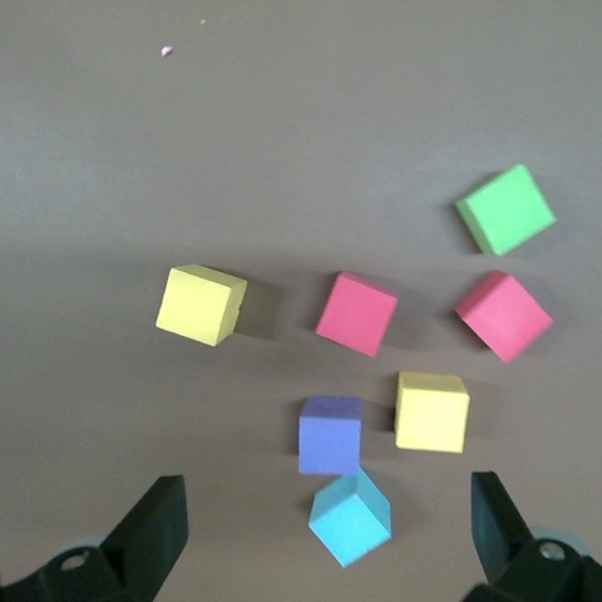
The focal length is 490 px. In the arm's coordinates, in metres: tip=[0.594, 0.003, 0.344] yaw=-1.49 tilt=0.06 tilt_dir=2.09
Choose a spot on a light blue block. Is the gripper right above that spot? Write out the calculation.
Light blue block: pixel (349, 518)
Going straight down, the gripper lands at: (364, 323)
Offset right in the picture ≈ -0.017 m
Offset up in the picture ≈ -0.198 m
Picture right, in the arm's axes = (cos(yaw), sin(yaw)) = (cos(-1.49), sin(-1.49)) = (0.081, -0.997)
Picture up, in the arm's axes = (-sin(yaw), cos(yaw)) = (0.997, 0.081)
Move = offset right · picture right + offset up · picture up = -0.017 · (0.081, -0.997) + (-0.198) · (0.997, 0.081) = (-0.199, 0.001) m
Target = tip + move = (0.594, 0.003) + (-0.199, 0.001) = (0.395, 0.004) m
Distance to move = √((-0.199)² + 0.001²) = 0.199 m
Lined up (within 0.02 m)? 0.199 ≥ 0.02, so no
